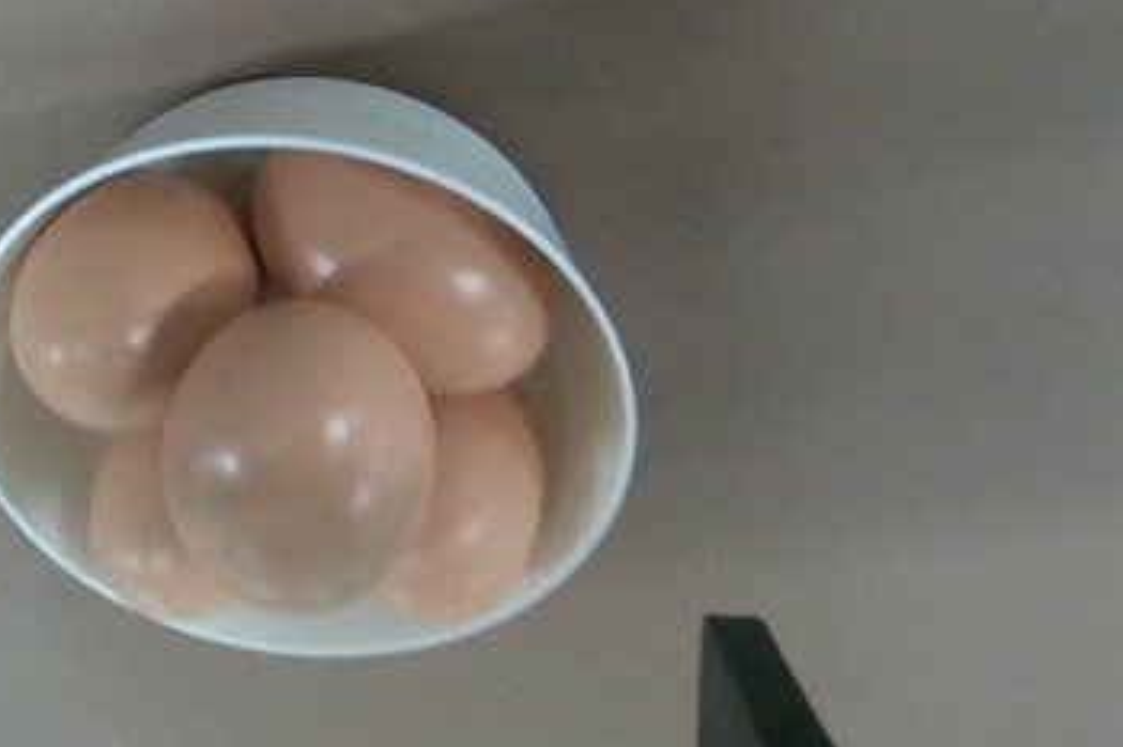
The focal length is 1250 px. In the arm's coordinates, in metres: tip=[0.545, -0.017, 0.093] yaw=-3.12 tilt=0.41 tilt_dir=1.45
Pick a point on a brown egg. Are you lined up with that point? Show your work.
Brown egg: pixel (296, 428)
Spot straight below the gripper: (365, 497)
Offset right in the picture ≈ -0.010 m
Offset up in the picture ≈ 0.011 m
Picture right, in the arm's axes = (cos(yaw), sin(yaw)) = (cos(-3.12), sin(-3.12)) = (-1.000, -0.022)
Picture up, in the arm's axes = (-sin(yaw), cos(yaw)) = (0.022, -1.000)
Move = offset right · picture right + offset up · picture up = -0.010 · (-1.000, -0.022) + 0.011 · (0.022, -1.000) = (0.010, -0.011) m
Target = tip + move = (0.545, -0.017) + (0.010, -0.011) = (0.555, -0.028) m
Length of the move = √(0.010² + (-0.011)²) = 0.015 m
Lined up (within 0.02 m)? 0.015 < 0.02, so yes
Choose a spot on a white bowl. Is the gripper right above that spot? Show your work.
White bowl: pixel (40, 460)
Spot straight below the gripper: (365, 497)
Offset right in the picture ≈ -0.067 m
Offset up in the picture ≈ -0.028 m (measured in the arm's xy plane; from this camera angle, the point appears above the landing spot)
Picture right, in the arm's axes = (cos(yaw), sin(yaw)) = (cos(-3.12), sin(-3.12)) = (-1.000, -0.022)
Picture up, in the arm's axes = (-sin(yaw), cos(yaw)) = (0.022, -1.000)
Move = offset right · picture right + offset up · picture up = -0.067 · (-1.000, -0.022) + (-0.028) · (0.022, -1.000) = (0.066, 0.029) m
Target = tip + move = (0.545, -0.017) + (0.066, 0.029) = (0.611, 0.012) m
Length of the move = √(0.066² + 0.029²) = 0.072 m
Lined up (within 0.02 m)? 0.072 ≥ 0.02, so no
